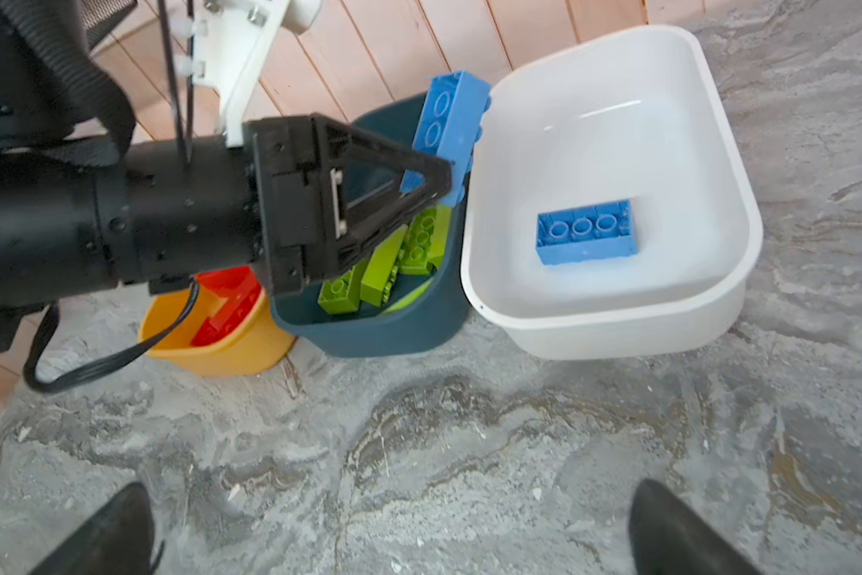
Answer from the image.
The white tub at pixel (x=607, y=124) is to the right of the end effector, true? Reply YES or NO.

YES

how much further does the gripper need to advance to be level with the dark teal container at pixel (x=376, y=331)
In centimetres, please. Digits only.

22.7

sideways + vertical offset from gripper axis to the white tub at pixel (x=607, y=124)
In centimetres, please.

18.3 right, 3.7 down

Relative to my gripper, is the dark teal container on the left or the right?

left

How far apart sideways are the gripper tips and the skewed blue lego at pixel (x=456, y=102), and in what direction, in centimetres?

3.0 right

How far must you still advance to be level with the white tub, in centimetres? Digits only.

37.2

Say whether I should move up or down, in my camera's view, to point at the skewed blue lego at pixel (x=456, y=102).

up

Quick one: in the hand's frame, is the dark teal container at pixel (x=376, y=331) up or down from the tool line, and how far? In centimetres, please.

13.7 down

